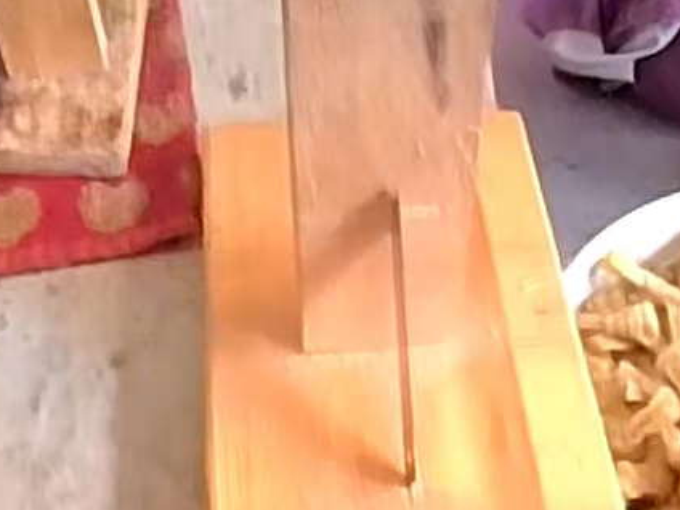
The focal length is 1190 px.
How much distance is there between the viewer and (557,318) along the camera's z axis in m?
0.455

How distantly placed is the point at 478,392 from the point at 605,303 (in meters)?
0.252

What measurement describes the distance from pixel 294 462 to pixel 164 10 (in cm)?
28.4

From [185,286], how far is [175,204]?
0.043 m

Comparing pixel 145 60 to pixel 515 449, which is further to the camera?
pixel 145 60

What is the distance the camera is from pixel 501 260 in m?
0.475

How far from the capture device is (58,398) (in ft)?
1.515

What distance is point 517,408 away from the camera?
42.6 cm

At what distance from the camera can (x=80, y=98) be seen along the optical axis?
1.777 feet

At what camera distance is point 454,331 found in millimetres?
439

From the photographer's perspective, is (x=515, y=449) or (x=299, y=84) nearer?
(x=299, y=84)

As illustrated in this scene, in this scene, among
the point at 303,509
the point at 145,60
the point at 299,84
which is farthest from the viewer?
the point at 145,60

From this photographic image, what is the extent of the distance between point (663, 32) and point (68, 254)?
710 millimetres

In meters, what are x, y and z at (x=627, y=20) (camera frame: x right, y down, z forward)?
(0.258, -0.211, 1.056)

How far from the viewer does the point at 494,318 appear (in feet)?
1.477

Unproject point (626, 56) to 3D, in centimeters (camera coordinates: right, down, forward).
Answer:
(26.1, -18.0, 107.3)

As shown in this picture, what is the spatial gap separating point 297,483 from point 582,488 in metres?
0.098

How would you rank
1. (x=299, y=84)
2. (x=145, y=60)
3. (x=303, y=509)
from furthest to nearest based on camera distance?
(x=145, y=60), (x=303, y=509), (x=299, y=84)

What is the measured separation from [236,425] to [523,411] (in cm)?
10.2

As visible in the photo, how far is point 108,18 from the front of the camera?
1.896ft

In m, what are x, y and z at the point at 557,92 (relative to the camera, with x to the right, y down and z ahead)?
(0.223, -0.167, 1.210)

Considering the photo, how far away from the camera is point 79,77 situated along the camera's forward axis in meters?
0.548

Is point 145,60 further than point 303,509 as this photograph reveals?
Yes
